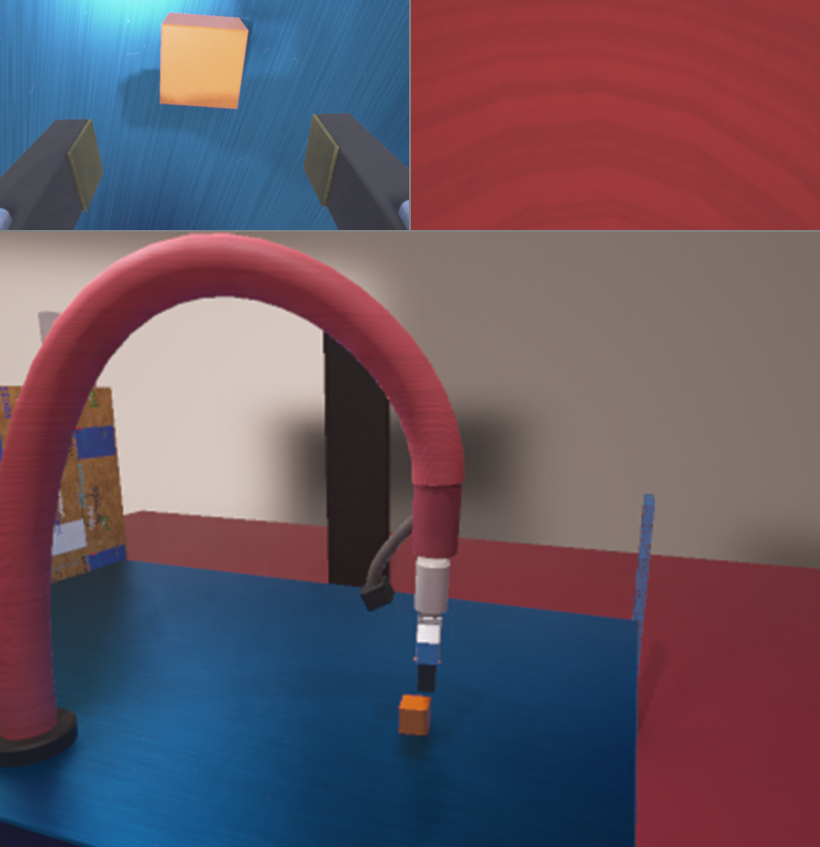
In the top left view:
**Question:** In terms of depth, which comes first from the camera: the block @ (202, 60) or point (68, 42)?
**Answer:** the block @ (202, 60)

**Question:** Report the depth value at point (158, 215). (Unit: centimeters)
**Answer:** 19.0 centimeters

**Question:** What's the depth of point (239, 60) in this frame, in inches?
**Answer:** 4.6 inches

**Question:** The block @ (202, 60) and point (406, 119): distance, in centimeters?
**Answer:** 11.8 centimeters

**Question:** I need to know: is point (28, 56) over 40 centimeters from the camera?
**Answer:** no

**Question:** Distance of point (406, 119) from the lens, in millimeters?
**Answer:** 164 millimeters

